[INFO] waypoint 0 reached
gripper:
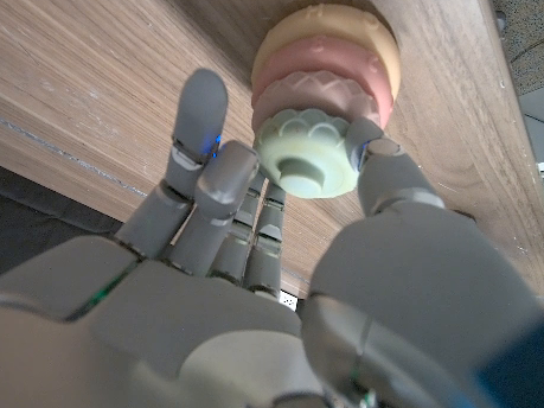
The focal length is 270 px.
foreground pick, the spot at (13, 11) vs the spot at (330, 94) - The spot at (330, 94)
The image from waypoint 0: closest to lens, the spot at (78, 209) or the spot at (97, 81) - The spot at (97, 81)
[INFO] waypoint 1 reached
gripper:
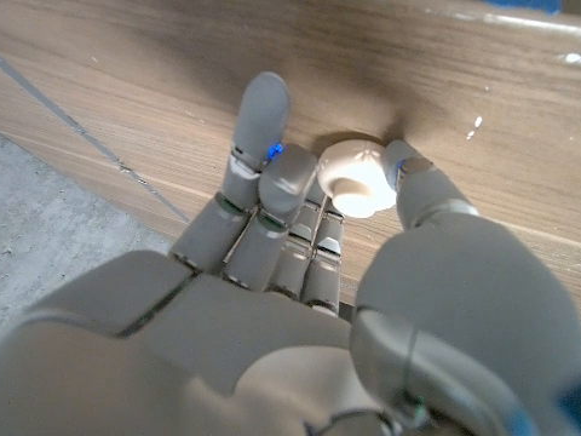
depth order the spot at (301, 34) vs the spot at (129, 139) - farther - The spot at (129, 139)
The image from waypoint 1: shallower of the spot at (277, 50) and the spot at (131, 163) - The spot at (277, 50)
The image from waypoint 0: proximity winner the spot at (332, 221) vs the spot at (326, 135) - The spot at (326, 135)
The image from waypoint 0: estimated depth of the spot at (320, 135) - 0.12 metres
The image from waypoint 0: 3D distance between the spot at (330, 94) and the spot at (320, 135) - 0.02 metres
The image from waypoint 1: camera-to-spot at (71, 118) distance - 0.26 metres
